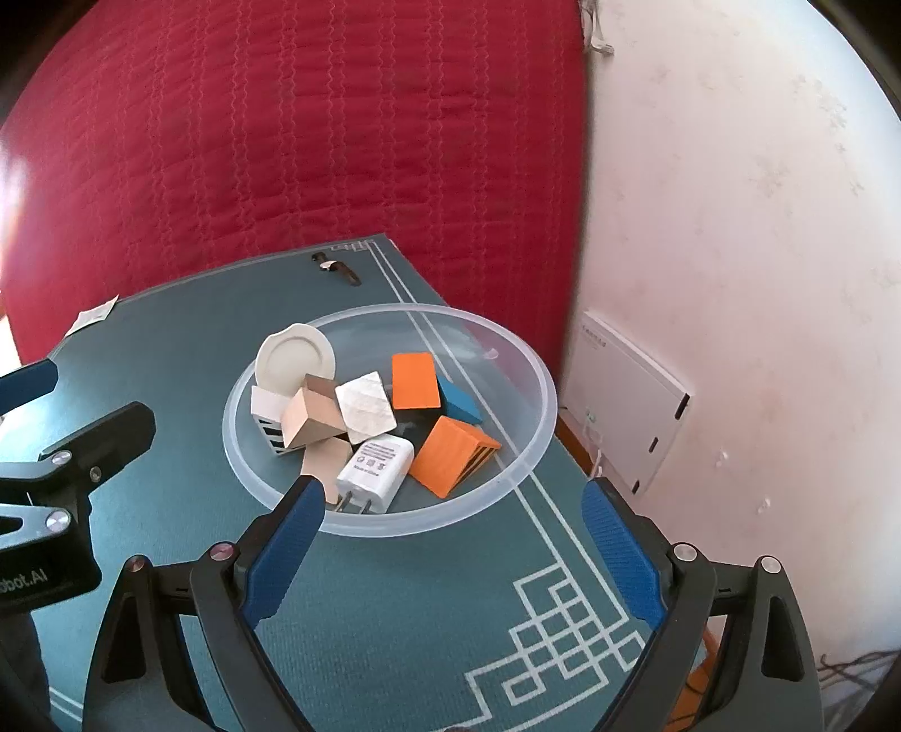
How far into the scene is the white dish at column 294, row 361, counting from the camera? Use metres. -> 0.241 m
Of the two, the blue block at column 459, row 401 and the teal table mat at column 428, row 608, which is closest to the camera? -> The teal table mat
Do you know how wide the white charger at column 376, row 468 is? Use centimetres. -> 3.2 cm
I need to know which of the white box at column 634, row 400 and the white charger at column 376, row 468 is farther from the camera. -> The white box
